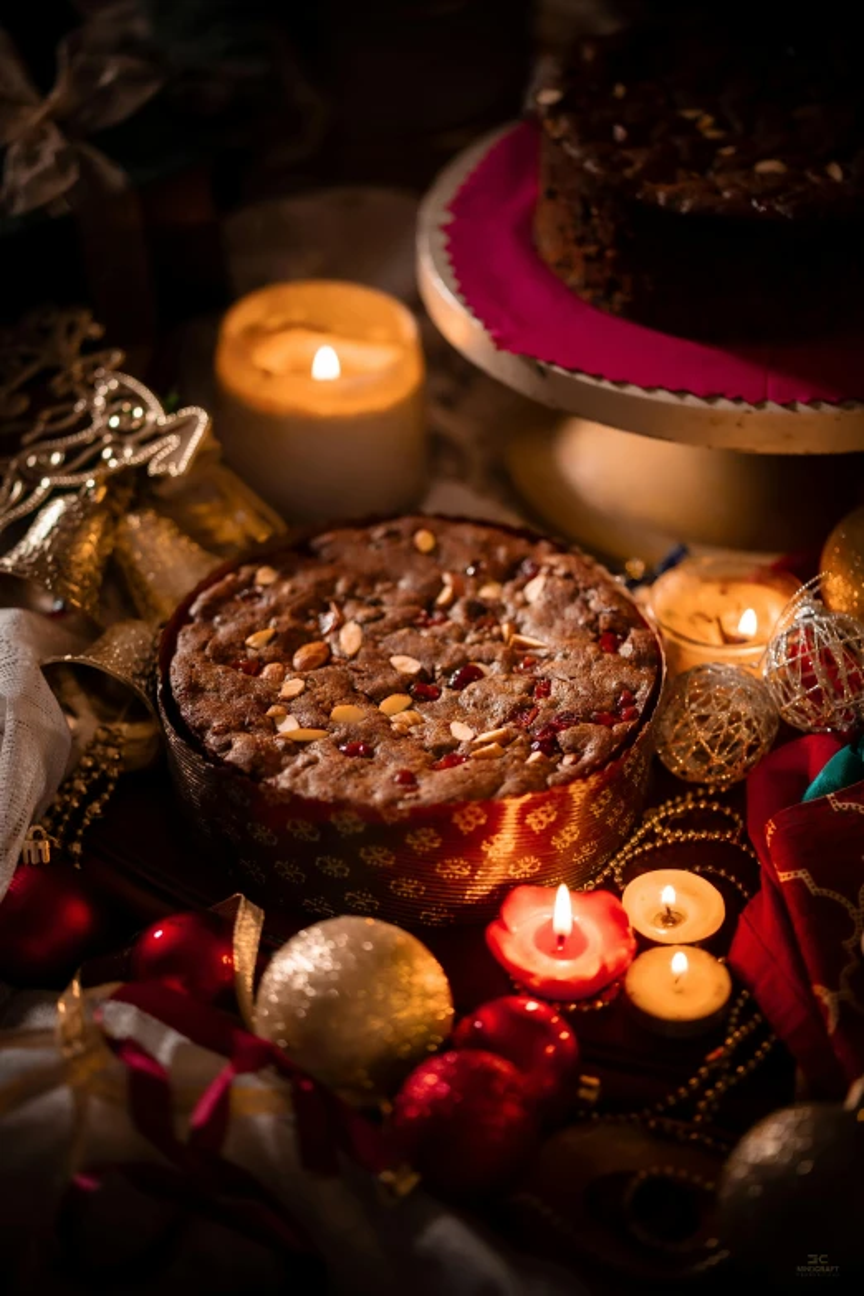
What's the span of the cake crust at pixel column 416, row 666 along its longest direction? Answer: around 192 mm
will need to grip the gold glitter ornament ball at pixel column 355, row 1005, how wide is it Answer: I'd say 66 mm.
Can you estimate how wide the gold patterned cake wrapper actually is? Answer: 158 mm wide.
checking depth order, the gold glitter ornament ball at pixel column 355, row 1005 or the cake crust at pixel column 416, row 666 nearer the camera? Answer: The gold glitter ornament ball.
Estimate the distance from the camera to the gold patterned cake wrapper. Answer: Roughly 710 mm from the viewpoint.
